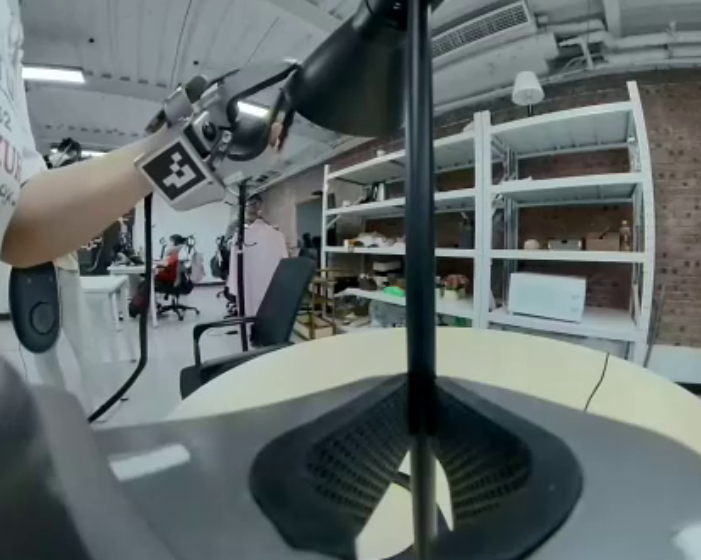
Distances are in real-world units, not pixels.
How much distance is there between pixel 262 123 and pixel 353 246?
2366 mm

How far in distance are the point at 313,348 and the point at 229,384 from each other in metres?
0.236

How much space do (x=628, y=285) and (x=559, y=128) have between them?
120.6 centimetres

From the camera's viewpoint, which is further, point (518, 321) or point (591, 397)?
point (518, 321)

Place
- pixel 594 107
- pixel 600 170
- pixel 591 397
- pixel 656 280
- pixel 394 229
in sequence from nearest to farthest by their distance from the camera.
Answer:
pixel 591 397, pixel 594 107, pixel 656 280, pixel 600 170, pixel 394 229

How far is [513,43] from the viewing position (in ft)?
3.585

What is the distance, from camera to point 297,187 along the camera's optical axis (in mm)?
4890

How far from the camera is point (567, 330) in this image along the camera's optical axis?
103.0 cm

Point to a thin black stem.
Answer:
(421,163)

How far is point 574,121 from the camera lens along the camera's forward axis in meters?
0.912

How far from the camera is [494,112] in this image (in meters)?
1.757

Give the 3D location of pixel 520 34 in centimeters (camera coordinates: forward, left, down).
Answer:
(101.4, -102.9, -168.2)

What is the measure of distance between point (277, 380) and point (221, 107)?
19.87 inches

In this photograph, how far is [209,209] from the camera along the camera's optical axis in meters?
5.378

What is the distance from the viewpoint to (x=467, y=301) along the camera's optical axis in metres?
1.827

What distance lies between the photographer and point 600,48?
78.0 cm

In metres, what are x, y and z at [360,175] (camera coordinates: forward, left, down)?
(2.593, -0.074, -1.097)

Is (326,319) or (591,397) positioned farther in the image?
(326,319)
